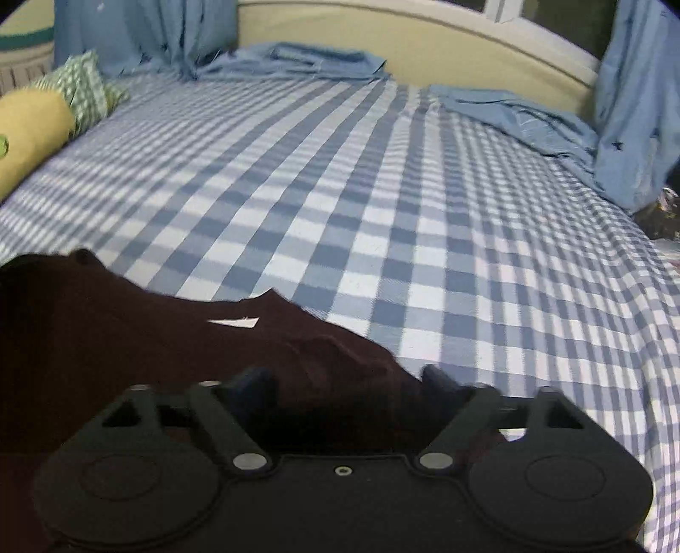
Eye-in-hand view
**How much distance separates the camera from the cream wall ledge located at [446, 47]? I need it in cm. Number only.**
67.2

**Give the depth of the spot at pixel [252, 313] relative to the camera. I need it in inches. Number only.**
9.2

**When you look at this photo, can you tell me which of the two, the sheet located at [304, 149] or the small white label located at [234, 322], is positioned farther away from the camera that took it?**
sheet

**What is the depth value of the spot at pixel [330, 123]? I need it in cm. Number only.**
49.2

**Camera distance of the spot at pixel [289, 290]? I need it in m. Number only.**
0.253

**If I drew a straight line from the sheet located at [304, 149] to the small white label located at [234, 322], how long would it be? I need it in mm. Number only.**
296

